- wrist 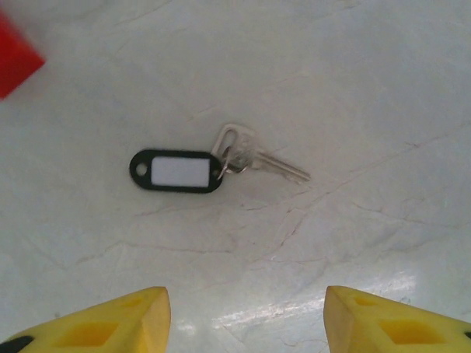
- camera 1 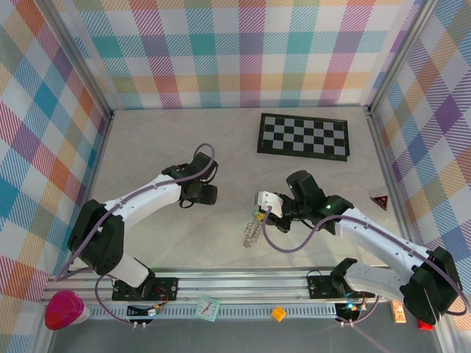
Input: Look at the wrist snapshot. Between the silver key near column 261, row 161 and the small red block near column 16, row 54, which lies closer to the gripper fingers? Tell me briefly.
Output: closer: the silver key
